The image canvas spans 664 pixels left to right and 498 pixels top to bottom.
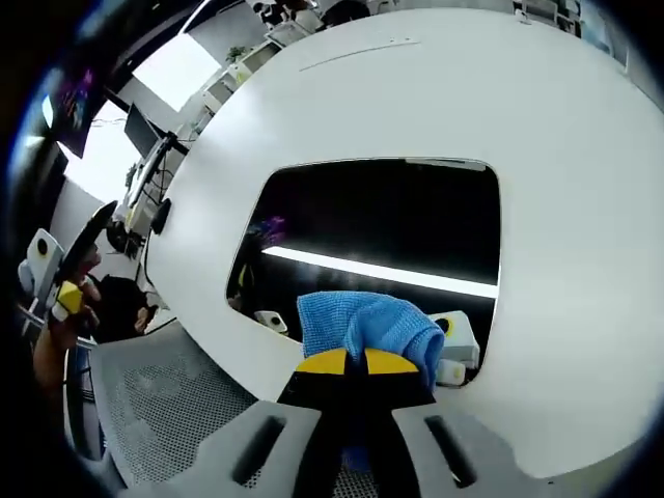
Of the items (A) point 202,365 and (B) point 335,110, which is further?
(B) point 335,110

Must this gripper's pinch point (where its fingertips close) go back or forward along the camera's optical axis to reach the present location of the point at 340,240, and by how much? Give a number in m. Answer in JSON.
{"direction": "forward", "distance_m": 0.036}

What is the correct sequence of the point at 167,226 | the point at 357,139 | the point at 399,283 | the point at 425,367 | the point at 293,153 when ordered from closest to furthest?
the point at 425,367
the point at 399,283
the point at 357,139
the point at 293,153
the point at 167,226

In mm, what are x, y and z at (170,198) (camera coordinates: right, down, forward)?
(-506, -158, 483)

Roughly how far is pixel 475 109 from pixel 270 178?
0.788 ft

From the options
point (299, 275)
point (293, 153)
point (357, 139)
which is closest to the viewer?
point (299, 275)

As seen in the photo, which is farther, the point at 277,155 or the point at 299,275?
the point at 277,155

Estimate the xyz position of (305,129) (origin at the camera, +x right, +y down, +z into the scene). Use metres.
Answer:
(-0.047, -0.160, 0.249)

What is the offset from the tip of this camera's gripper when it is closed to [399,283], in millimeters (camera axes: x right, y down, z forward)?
(25, -35, 6)

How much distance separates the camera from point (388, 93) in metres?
0.211

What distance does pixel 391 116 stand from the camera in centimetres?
19.3

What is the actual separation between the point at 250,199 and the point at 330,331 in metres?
0.198

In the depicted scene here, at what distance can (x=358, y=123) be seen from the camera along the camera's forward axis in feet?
0.683

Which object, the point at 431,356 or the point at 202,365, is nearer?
the point at 431,356

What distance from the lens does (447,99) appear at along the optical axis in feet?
0.566

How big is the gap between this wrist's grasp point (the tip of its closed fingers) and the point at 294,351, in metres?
0.058

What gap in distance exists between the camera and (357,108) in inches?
8.73

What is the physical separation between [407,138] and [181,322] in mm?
361

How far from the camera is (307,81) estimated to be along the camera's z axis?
1.066ft

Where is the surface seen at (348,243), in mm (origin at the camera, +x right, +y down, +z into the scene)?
(4, -7, 160)

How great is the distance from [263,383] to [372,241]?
150mm

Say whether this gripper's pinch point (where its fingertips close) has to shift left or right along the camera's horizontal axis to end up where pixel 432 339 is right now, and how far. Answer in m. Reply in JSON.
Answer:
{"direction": "right", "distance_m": 0.035}

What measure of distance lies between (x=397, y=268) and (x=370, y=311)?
39 mm

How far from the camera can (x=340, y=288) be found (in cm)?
15.1

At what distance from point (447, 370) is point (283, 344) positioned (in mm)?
122

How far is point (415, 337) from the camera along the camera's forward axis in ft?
0.333

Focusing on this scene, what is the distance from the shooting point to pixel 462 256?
12.2 centimetres
